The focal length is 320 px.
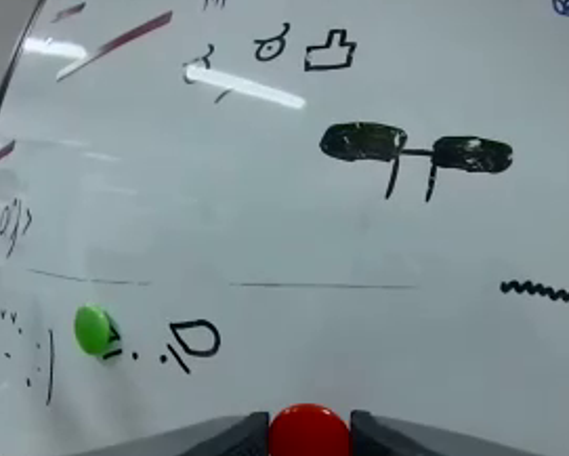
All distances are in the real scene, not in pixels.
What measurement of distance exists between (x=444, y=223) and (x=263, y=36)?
13.7 cm

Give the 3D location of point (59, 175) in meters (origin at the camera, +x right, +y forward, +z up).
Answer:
(-0.164, 0.209, 0.040)

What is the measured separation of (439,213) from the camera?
116 millimetres

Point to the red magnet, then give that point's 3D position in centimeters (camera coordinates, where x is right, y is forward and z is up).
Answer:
(311, 438), at (0.9, 9.7, -7.3)

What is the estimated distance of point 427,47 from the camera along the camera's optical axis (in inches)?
5.11

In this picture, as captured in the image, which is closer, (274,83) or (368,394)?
(368,394)

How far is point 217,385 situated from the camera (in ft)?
0.448

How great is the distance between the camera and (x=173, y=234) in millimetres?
160

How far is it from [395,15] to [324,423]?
0.603ft

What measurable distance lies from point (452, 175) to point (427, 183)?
1.1cm

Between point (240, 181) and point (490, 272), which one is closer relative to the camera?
point (490, 272)

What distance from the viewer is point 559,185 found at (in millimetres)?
100

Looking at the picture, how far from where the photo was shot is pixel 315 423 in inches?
3.83

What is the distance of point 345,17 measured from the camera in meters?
0.148

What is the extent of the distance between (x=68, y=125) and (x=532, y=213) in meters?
0.294

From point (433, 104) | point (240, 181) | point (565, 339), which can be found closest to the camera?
point (565, 339)

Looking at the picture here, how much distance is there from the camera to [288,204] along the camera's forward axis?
0.140 m

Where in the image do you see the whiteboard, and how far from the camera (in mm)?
[483, 30], 121 mm

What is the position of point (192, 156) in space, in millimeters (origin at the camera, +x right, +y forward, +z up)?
(-49, 164, 38)
